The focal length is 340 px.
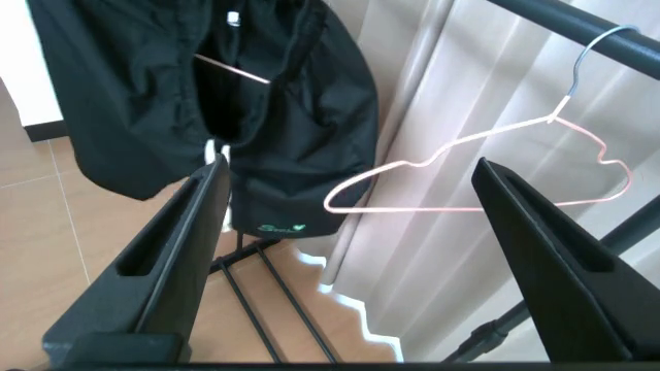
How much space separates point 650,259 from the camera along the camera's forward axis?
0.542 m

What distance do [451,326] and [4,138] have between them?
207.5cm

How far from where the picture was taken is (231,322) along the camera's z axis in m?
1.228

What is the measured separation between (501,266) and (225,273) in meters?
1.031

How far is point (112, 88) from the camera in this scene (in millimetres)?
412

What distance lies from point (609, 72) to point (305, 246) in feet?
3.896

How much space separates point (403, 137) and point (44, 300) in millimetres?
1288

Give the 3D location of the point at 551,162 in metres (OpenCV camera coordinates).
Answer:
(0.411, -0.048, 0.607)

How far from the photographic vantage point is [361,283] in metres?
1.283

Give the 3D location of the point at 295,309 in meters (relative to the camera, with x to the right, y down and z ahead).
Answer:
(-0.132, 0.485, 1.318)

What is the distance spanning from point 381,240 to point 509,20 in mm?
717

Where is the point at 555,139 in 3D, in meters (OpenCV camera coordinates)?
(0.406, -0.087, 0.587)

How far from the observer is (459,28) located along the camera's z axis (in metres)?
0.642

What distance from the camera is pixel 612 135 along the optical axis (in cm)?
51.2

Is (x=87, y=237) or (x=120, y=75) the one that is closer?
(x=120, y=75)

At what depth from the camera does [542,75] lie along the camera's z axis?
55.5 centimetres

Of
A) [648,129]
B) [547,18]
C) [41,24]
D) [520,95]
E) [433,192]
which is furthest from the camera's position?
[433,192]

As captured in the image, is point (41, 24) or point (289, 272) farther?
point (289, 272)

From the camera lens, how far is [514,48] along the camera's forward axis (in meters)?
0.581

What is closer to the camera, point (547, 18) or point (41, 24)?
point (547, 18)

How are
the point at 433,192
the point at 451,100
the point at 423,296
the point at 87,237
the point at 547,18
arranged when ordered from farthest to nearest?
the point at 87,237 → the point at 423,296 → the point at 433,192 → the point at 451,100 → the point at 547,18

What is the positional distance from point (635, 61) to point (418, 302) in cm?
93.1

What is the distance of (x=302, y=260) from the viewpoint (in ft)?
4.897
